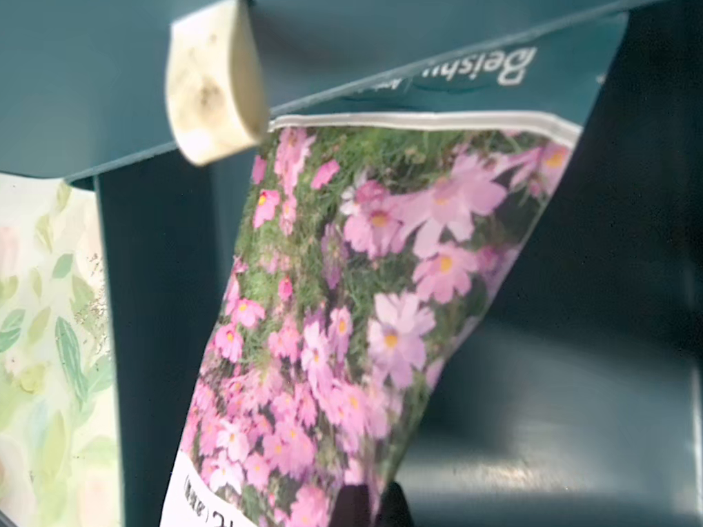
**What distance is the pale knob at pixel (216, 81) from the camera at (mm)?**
66 mm

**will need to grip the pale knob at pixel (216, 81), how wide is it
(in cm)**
1.5 cm

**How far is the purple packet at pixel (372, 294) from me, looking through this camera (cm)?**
9.6 cm

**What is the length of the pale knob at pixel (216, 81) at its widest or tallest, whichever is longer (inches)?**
0.8 in

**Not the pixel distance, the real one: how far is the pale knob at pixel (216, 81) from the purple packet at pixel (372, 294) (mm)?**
49 mm

